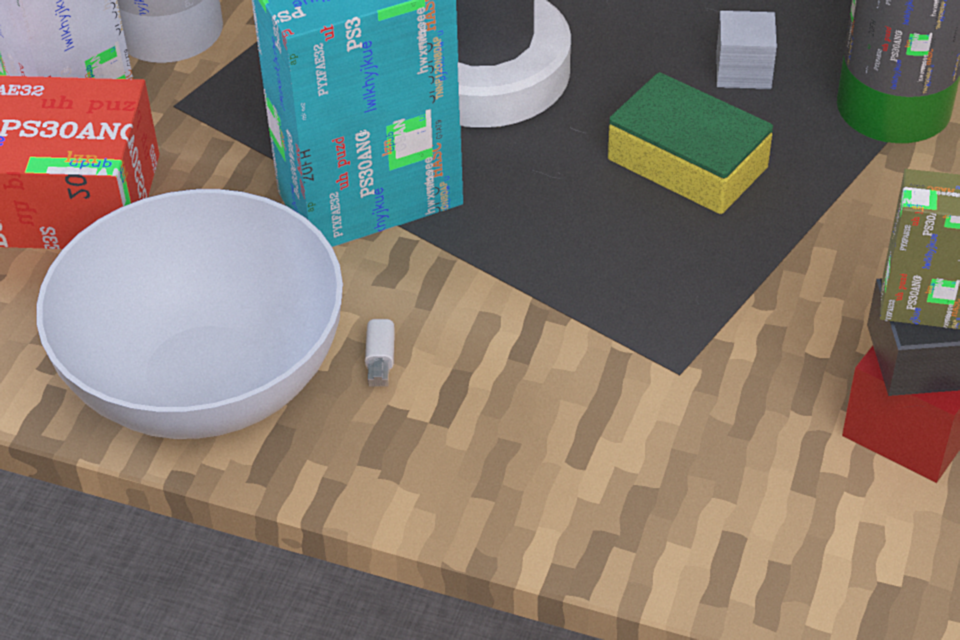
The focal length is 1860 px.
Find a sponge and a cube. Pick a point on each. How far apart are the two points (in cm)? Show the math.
Sponge: at (689, 142), depth ≈ 116.6 cm
Cube: at (746, 49), depth ≈ 123.2 cm
Gap in the image plane ≈ 8.1 cm
Depth gap = 123.2 - 116.6 = 6.6 cm
Distance = sqrt(gap in the image plane^2 + depth gap^2) = sqrt(8.1^2 + 6.6^2) = 10.4 cm
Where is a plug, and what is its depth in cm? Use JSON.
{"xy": [379, 351], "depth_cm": 108.5}
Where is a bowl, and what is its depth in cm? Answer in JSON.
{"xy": [191, 312], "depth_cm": 111.9}
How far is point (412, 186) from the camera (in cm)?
115.4
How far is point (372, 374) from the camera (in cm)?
107.8
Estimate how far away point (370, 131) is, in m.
1.107
